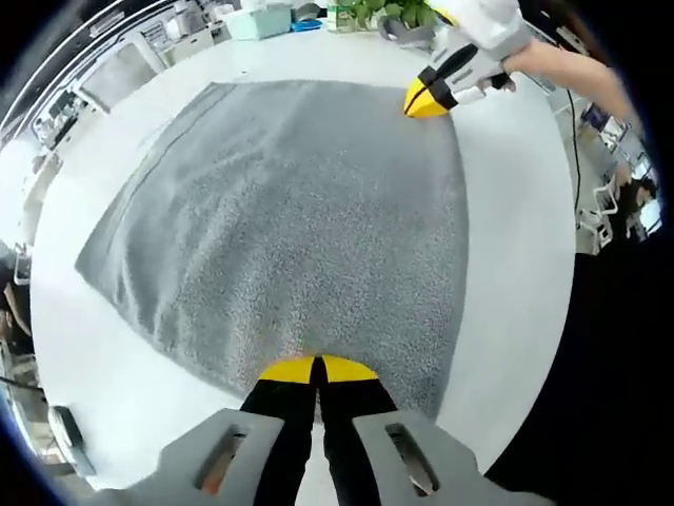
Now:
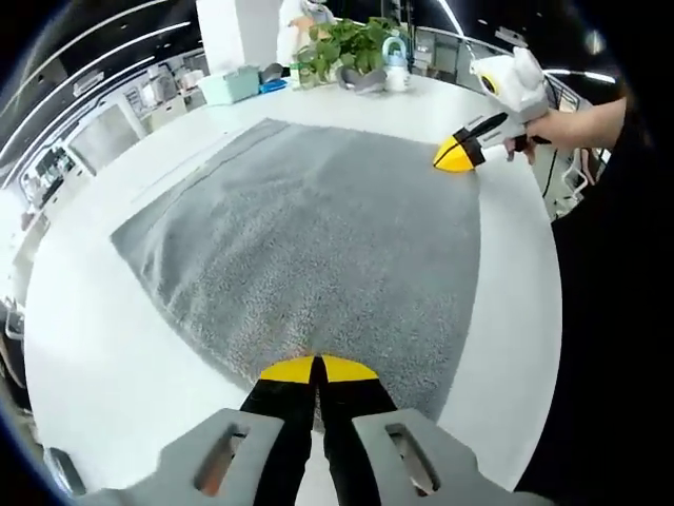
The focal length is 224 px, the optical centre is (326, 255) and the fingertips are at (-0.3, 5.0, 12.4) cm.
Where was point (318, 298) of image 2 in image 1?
[306, 296]
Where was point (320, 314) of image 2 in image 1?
[312, 314]
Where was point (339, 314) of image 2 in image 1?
[331, 309]
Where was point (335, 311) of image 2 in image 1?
[326, 307]
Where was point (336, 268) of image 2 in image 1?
[318, 256]
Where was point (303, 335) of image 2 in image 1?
[299, 340]
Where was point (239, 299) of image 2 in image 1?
[223, 312]
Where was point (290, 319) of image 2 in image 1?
[281, 324]
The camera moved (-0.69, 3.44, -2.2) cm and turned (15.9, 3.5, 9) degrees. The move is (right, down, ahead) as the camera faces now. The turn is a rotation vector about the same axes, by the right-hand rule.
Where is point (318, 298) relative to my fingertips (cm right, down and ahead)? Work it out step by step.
In image 1: (306, 296)
Lens distortion: small
With the camera's turn undone = (306, 296) rotated by (-15.9, -3.5, -9) degrees = (302, 370)
Shift in y = 370 − 298 = 72 px
Pixels from centre = 370 − 255 = 115 px
Depth = (focal length × move down − pixels from centre × move ahead) ÷ shift = (224 × 3.44 − 115 × (-2.2)) ÷ 72 = (770.56 − (-253)) ÷ 72 = 1023.56 ÷ 72 = 14.2 cm
Right of the camera = (x − centre x) × depth ÷ focal length = (318 − 326) × 14.2 ÷ 224 = -0.5 cm
Down from the camera = (y − centre y) × depth ÷ focal length = (298 − 255) × 14.2 ÷ 224 = 2.7 cm
Offset = (right, down, depth) − fingertips = (-0.5, 2.7, 14.2) − (-0.3, 5.0, 12.4) = (-0.2, -2.3, 1.8) cm
Would closing now pinch that exact spot? no
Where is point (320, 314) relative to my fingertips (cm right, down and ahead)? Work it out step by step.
In image 1: (312, 314)
Lens distortion: small
With the camera's turn undone = (312, 314) rotated by (-15.9, -3.5, -9) degrees = (312, 391)
Shift in y = 391 − 314 = 77 px
Pixels from centre = 391 − 255 = 136 px
Depth = (focal length × move down − pixels from centre × move ahead) ÷ shift = (224 × 3.44 − 136 × (-2.2)) ÷ 77 = (770.56 − (-299.2)) ÷ 77 = 1069.76 ÷ 77 = 13.9 cm
Right of the camera = (x − centre x) × depth ÷ focal length = (320 − 326) × 13.9 ÷ 224 = -0.4 cm
Down from the camera = (y − centre y) × depth ÷ focal length = (314 − 255) × 13.9 ÷ 224 = 3.7 cm
Offset = (right, down, depth) − fingertips = (-0.4, 3.7, 13.9) − (-0.3, 5.0, 12.4) = (-0.1, -1.3, 1.5) cm
Would closing now pinch that exact spot? maybe
